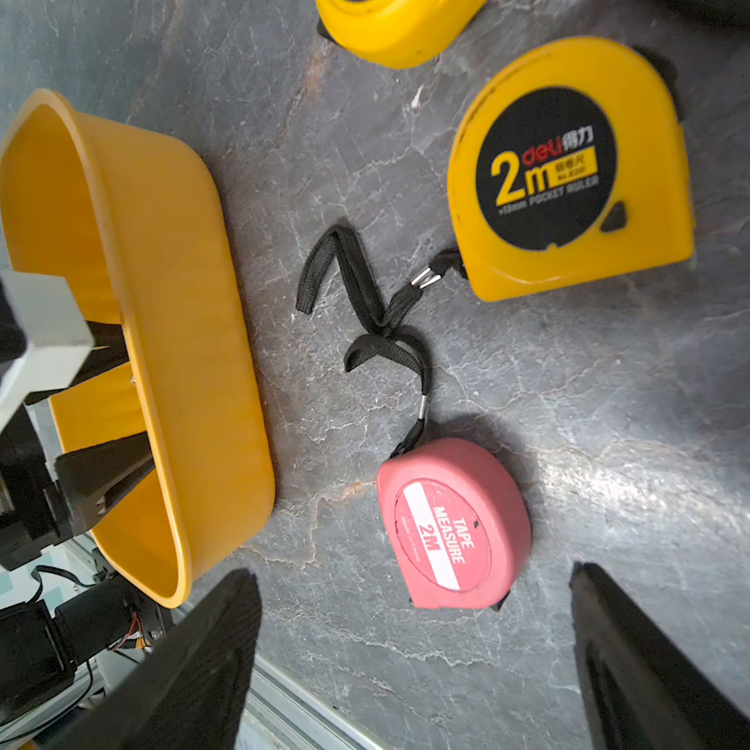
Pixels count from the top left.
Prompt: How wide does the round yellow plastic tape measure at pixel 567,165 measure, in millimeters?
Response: It's about 56 millimeters across.

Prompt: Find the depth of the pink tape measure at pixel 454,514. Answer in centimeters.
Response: 15.4 centimeters.

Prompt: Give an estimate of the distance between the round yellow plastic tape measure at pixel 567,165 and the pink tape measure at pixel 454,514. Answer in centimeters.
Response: Best guess: 11.1 centimeters.

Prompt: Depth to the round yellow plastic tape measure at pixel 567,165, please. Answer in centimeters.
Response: Estimated at 10.2 centimeters.

